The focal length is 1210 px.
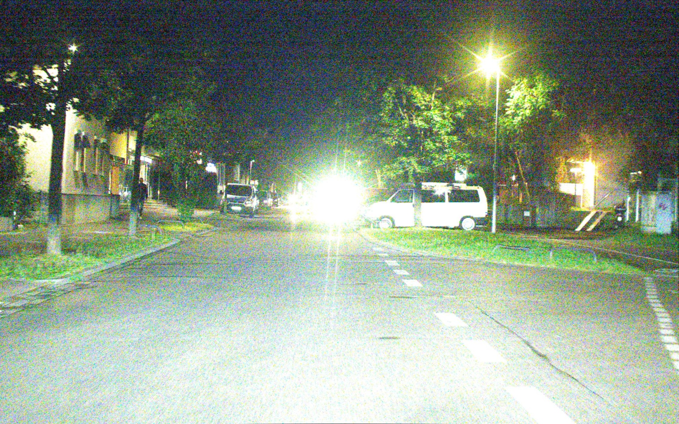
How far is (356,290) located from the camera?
18841 mm

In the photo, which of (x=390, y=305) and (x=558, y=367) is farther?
(x=390, y=305)

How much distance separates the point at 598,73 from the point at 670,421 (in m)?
35.5

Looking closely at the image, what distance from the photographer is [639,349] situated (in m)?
12.0

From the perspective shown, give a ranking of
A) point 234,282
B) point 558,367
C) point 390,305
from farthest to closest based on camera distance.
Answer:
point 234,282
point 390,305
point 558,367

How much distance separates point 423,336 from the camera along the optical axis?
12942 mm

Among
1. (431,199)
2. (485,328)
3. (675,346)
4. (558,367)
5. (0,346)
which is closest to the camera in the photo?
(558,367)

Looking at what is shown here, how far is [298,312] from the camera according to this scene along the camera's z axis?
15295 millimetres

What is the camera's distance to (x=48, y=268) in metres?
21.2

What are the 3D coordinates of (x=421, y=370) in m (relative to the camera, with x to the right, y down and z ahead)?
(0.73, 1.39, 10.44)

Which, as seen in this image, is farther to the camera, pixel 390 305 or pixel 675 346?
pixel 390 305

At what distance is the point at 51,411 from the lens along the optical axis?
27.1 ft

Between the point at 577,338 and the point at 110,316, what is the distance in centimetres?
554

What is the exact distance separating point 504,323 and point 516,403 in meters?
5.45

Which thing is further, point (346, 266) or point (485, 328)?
point (346, 266)

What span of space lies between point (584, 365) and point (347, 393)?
2.70m

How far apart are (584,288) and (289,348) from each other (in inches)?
363

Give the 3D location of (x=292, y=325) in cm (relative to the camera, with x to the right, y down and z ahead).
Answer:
(-51, 133, 1383)

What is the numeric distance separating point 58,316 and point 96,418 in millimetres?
6683

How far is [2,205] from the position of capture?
34.3 meters

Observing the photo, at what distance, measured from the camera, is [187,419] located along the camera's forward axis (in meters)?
8.04

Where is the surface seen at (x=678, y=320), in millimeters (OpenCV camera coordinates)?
(4179, 1369, 14849)

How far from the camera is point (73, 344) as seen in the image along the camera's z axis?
11.8 m
